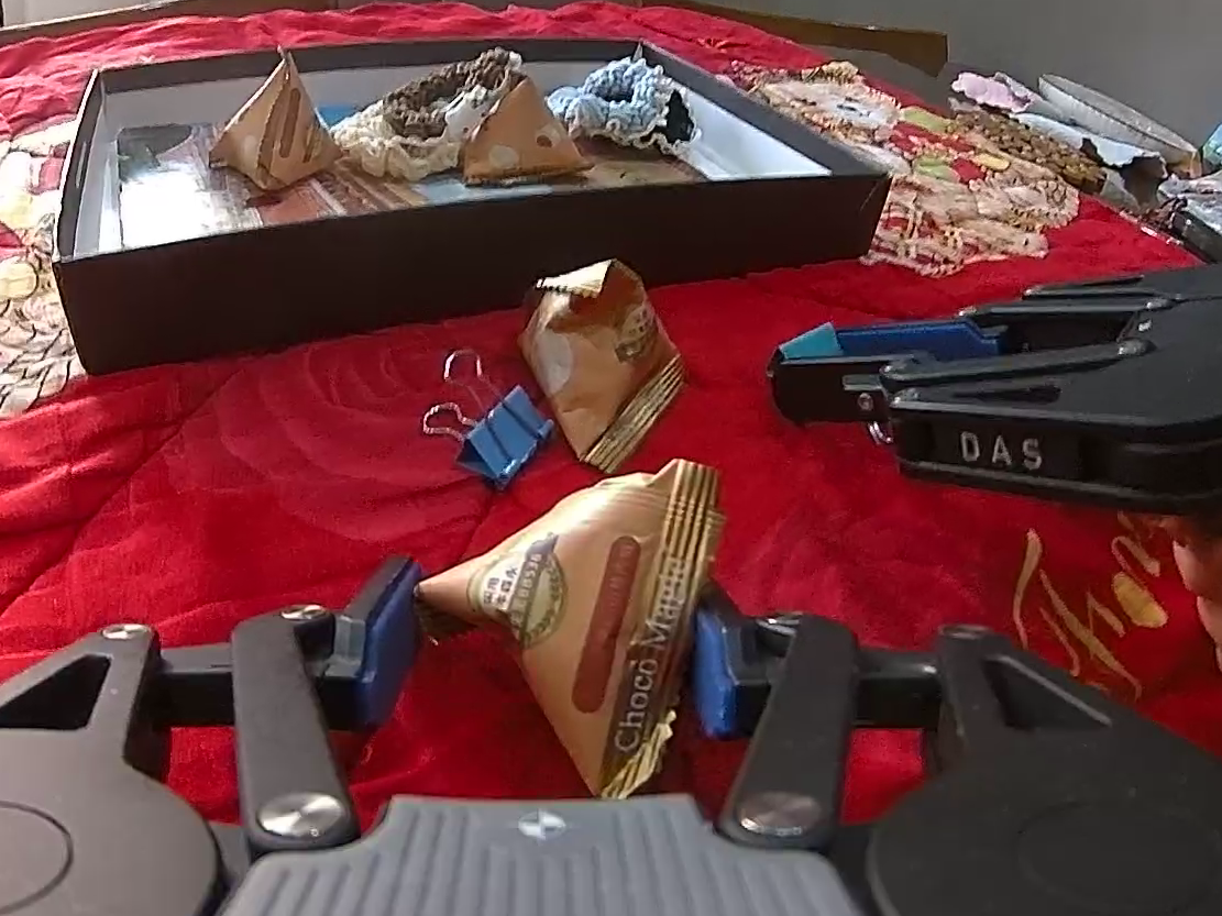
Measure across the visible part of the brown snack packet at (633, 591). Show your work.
True size ≈ 4.3 cm
Endpoints: (530, 684), (720, 514)
Size in the image = √((720 - 530)² + (684 - 514)²) = 255 px
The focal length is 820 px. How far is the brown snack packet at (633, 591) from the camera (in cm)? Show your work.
Depth = focal length · true size / size in the image = 820 · 4.3 / 255 = 13.8 cm
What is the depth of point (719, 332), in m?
0.278
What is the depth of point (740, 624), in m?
0.113
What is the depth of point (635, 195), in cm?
27.0
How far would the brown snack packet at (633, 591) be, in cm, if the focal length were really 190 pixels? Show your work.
Depth = focal length · true size / size in the image = 190 · 4.3 / 255 = 3.2 cm
